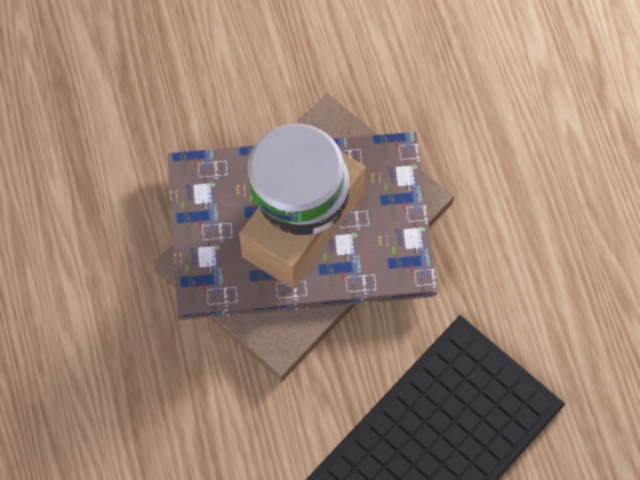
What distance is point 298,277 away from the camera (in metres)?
1.455

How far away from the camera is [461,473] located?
142.3 cm

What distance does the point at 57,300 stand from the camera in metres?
1.502

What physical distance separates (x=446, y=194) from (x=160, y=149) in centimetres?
29.1

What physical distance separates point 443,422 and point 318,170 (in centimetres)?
26.7

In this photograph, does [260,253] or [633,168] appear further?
[633,168]

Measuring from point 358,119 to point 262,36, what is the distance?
14.6 centimetres

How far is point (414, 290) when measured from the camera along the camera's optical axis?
146.6cm

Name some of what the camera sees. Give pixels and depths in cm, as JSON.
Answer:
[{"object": "book", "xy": [345, 268], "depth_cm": 147.5}]

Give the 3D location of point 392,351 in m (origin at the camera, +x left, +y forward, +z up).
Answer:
(-0.069, 1.481, -0.106)

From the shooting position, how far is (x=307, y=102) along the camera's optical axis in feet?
5.183

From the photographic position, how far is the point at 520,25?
1.612 meters

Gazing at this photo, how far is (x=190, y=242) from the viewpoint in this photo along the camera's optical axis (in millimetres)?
1485

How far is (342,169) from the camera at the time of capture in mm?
1371

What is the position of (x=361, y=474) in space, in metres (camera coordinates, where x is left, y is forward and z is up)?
(-0.038, 1.423, -0.215)

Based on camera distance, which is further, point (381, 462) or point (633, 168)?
point (633, 168)

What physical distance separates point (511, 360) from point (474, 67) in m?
0.319
